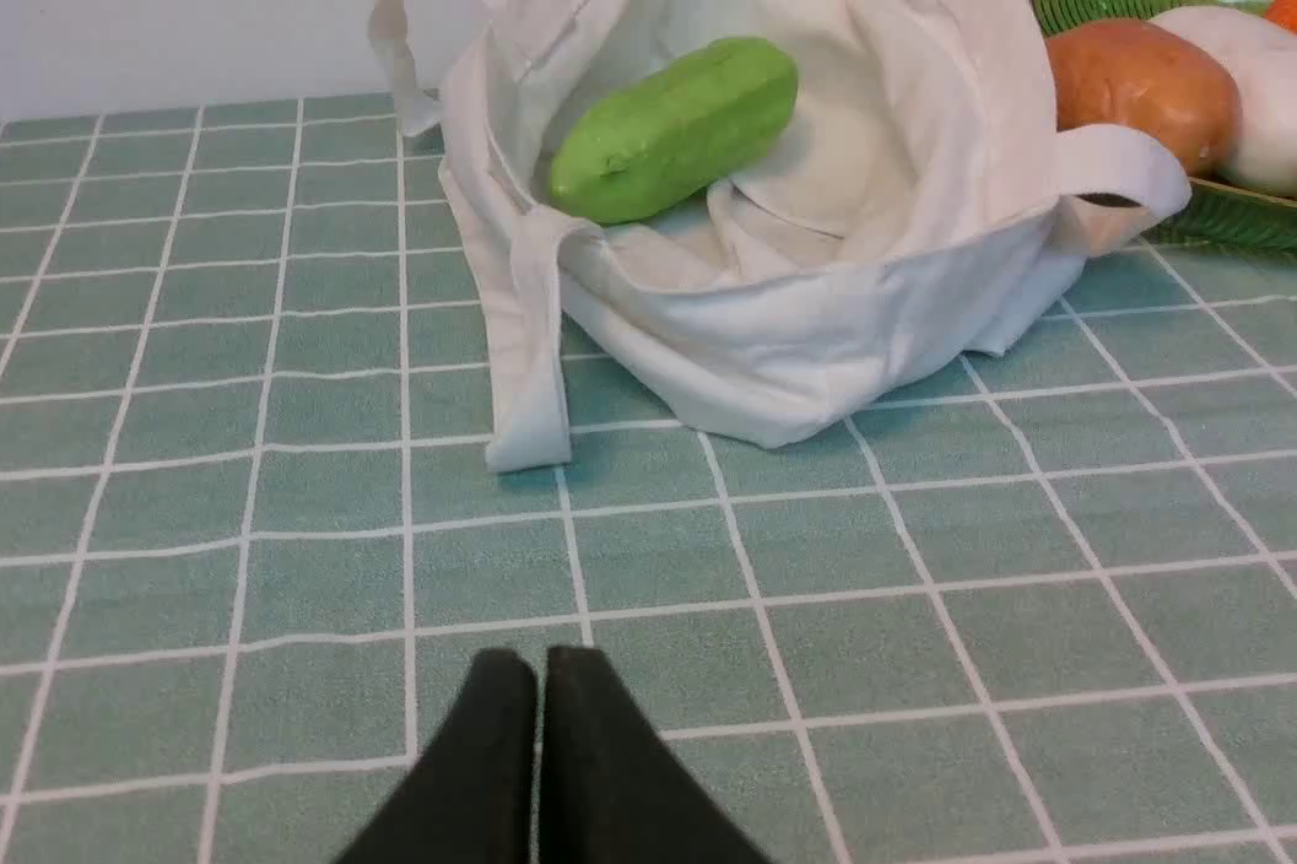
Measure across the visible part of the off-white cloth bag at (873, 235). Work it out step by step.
Real size ≈ 24.4 cm
Edge pixels: (463, 235), (1134, 235)
Apparent size = 1134 − 463 = 671 px
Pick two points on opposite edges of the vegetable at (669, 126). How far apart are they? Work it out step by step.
Real size ≈ 4.8 cm
Edge pixels: (644, 79), (702, 188)
Apparent size = √((702 − 644)² + (188 − 79)²) = 123 px
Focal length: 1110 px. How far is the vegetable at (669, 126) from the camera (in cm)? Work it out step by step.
Depth = focal length × real size / apparent size = 1110 × 4.8 / 123 = 43.3 cm
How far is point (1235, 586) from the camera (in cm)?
30.5
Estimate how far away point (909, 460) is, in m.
0.346
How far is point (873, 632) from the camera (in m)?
0.296
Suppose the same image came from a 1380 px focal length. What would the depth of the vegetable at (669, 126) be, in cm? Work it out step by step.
Depth = focal length × real size / apparent size = 1380 × 4.8 / 123 = 53.9 cm
